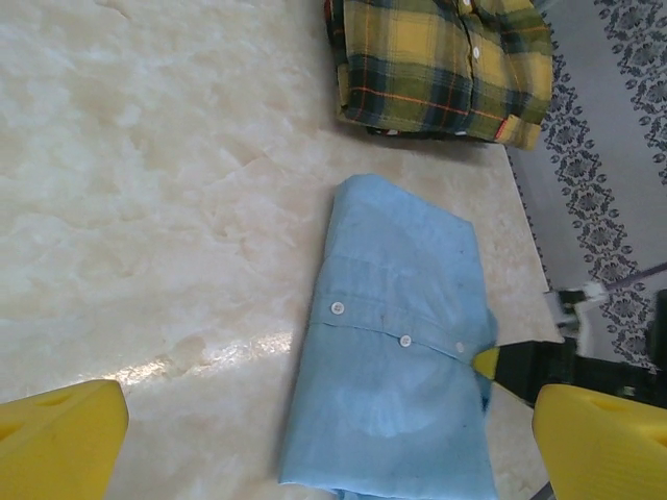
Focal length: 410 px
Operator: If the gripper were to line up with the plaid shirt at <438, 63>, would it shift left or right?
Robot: Should be right.
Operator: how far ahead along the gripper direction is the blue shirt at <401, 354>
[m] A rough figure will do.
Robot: 0.23 meters.
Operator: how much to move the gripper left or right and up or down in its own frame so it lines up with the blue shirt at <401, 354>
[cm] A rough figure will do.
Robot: In the gripper's own frame, pointing the fingers straight at the blue shirt at <401, 354> calls for a shift of 7 centimeters to the right and 18 centimeters down.
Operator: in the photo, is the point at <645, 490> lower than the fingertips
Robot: Yes.
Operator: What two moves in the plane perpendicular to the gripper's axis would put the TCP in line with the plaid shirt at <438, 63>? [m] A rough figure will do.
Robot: It's 0.12 meters to the right and 0.06 meters up.
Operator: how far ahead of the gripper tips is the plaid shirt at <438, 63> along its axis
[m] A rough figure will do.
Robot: About 0.42 meters, forward only.
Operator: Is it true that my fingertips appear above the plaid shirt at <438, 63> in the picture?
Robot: No.
